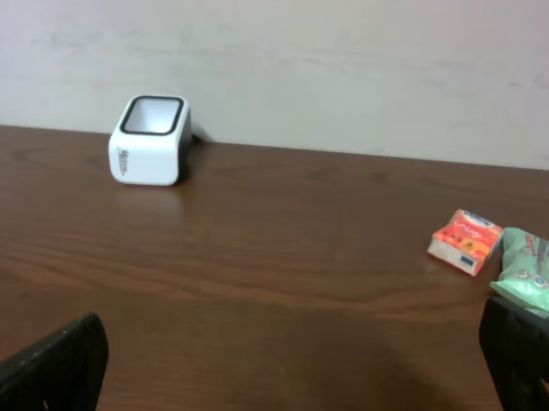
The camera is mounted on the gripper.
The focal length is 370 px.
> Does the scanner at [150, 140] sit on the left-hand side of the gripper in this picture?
yes
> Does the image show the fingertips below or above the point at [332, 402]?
above
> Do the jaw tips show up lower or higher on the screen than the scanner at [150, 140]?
lower
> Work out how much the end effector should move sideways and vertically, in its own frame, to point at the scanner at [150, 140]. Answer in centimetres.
16.4 cm to the left, 4.6 cm down
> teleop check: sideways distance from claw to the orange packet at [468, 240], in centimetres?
18.8 cm to the right
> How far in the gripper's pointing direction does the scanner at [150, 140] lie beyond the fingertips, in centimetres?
36.7 cm
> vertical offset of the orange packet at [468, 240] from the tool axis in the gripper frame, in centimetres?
12.1 cm down
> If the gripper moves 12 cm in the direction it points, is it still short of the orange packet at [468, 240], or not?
yes
